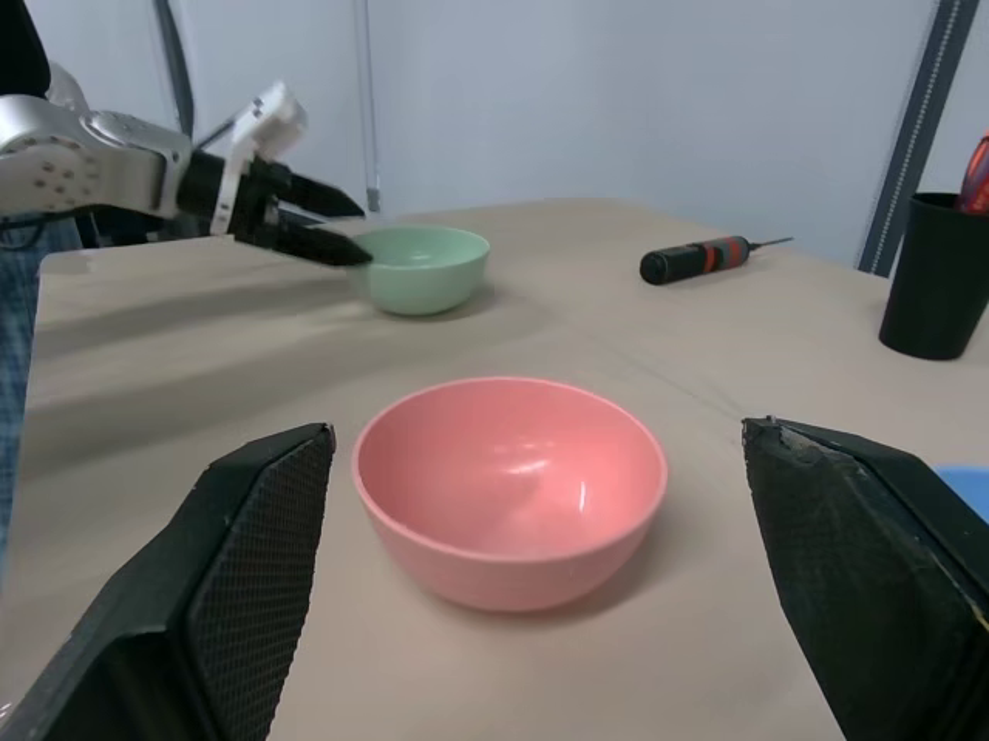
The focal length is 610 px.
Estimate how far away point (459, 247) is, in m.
0.58
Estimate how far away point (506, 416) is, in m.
0.32
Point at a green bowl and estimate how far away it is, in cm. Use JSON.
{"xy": [399, 284], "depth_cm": 48.1}
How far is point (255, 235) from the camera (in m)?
0.45
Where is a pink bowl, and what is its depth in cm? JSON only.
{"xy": [510, 490], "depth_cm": 30.7}
